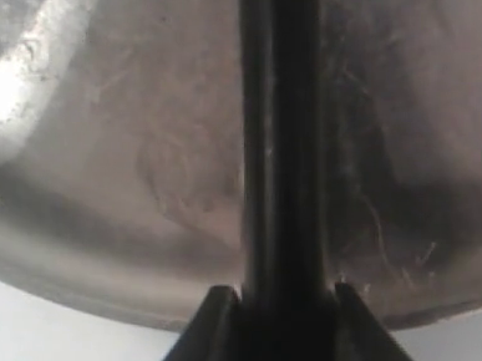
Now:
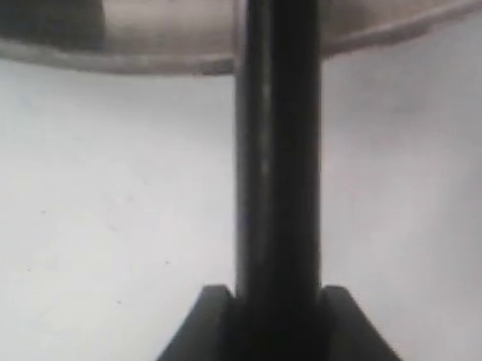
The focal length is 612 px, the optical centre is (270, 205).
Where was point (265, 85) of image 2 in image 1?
moved
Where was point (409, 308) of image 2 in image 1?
out of view
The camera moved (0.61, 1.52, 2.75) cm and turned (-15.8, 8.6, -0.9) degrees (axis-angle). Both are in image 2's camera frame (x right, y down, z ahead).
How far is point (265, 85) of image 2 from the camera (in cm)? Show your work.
Same point in image 1: it moved, so can't triangulate
Estimated depth ≈ 10.8 cm
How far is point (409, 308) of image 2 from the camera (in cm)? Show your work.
Same point in image 1: out of view, so can't triangulate
Estimated depth ≈ 16.1 cm
